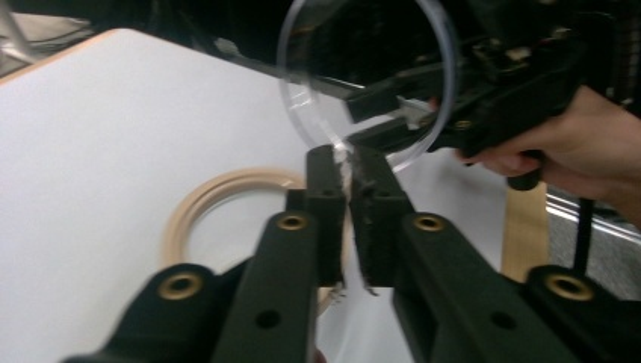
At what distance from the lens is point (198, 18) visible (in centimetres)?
132.2

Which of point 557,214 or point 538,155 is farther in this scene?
point 557,214

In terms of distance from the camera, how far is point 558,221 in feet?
3.562

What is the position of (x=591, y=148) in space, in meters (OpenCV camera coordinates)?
(0.157, -0.019, 0.189)

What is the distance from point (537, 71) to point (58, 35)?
2.160m

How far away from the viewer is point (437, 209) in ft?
0.922

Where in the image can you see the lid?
[303, 114]

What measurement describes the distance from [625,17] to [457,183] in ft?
0.546

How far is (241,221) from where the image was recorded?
0.255m

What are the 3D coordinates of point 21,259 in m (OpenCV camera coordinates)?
(-0.201, 0.052, 0.220)

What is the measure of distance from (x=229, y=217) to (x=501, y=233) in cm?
22.2

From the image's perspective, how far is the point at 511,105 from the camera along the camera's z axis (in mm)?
171

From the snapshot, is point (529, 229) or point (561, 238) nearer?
point (529, 229)

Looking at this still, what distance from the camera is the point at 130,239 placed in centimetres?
23.7

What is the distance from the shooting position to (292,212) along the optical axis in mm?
81

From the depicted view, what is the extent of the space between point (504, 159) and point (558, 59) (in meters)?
0.070

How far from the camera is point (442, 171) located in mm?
312

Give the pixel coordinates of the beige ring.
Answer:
(197, 204)

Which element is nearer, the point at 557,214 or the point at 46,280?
the point at 46,280
